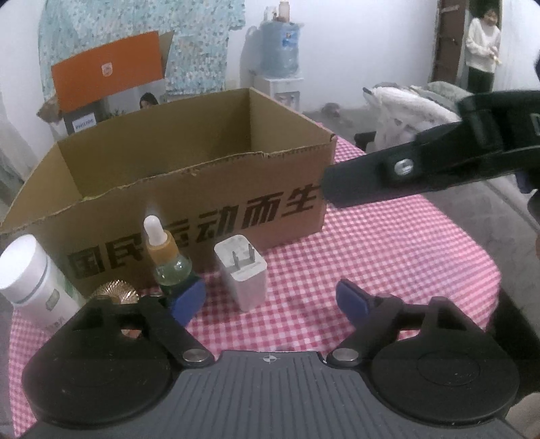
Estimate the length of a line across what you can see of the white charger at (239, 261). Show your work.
Actual span ≈ 6.3 cm
Endpoints: (228, 237), (260, 305)
Apparent span = sqrt((260 - 228)^2 + (305 - 237)^2) = 75 px
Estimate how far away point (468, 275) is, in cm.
22.0
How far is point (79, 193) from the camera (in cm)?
31.6
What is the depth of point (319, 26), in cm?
148.3
